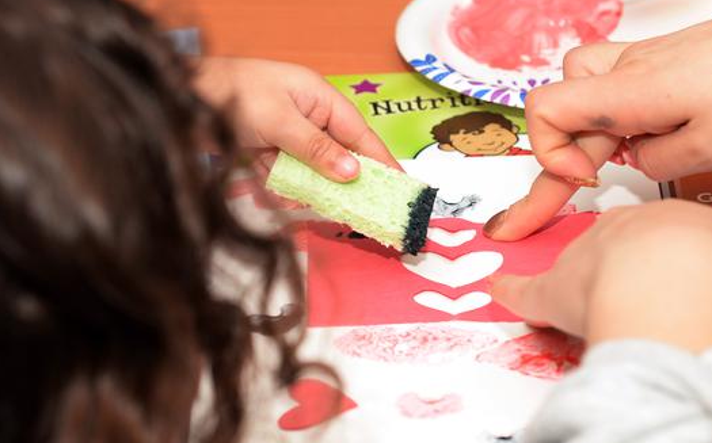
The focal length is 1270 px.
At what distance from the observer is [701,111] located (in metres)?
0.72

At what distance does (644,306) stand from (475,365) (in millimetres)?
120

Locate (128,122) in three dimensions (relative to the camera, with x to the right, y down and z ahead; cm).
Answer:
(-8, -3, 45)

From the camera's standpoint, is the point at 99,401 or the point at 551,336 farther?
the point at 551,336

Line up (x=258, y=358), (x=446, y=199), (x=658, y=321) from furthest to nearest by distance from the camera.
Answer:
(x=446, y=199) → (x=258, y=358) → (x=658, y=321)

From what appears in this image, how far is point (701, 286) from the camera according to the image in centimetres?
55

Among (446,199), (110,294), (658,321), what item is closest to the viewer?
(110,294)

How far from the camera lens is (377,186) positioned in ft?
2.41

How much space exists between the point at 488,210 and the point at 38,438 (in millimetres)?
381

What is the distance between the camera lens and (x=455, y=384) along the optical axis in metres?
0.63

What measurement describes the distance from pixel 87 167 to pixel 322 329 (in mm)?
272

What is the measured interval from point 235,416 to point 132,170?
7.0 inches

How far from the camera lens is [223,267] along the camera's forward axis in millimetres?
663

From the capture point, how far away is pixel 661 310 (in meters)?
0.55

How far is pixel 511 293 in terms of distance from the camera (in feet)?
2.19

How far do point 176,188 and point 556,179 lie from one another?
32 centimetres

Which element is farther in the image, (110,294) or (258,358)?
(258,358)

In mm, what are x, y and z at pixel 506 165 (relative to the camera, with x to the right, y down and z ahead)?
(95, -35, 801)

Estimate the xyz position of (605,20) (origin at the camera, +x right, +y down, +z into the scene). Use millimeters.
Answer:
(178, -143, 908)

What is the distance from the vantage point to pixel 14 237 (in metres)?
0.41

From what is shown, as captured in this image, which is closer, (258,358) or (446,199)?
(258,358)

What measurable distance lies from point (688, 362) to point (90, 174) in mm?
249

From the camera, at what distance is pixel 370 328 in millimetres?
679
